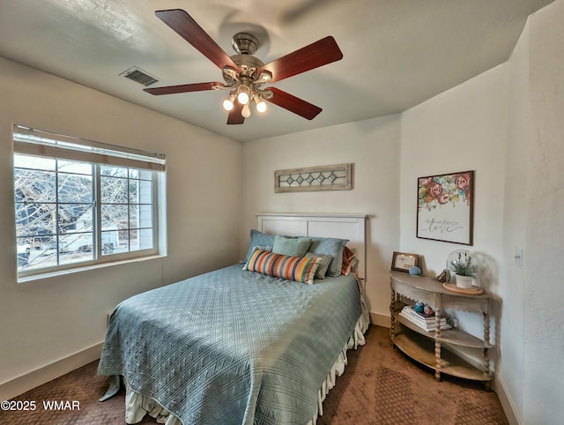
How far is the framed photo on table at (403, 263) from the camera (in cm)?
238.3
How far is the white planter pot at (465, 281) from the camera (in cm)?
179.1
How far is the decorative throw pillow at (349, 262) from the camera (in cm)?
261.7
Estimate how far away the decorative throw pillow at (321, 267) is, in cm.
237.3
